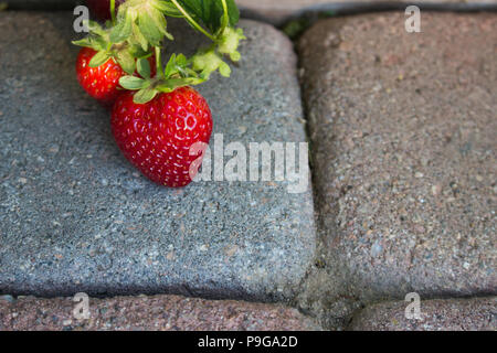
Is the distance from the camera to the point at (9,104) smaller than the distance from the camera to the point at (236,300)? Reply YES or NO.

NO

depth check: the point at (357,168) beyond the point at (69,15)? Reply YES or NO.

NO

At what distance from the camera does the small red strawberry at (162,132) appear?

around 26.6 centimeters

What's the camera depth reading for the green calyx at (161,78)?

around 26.6 centimeters

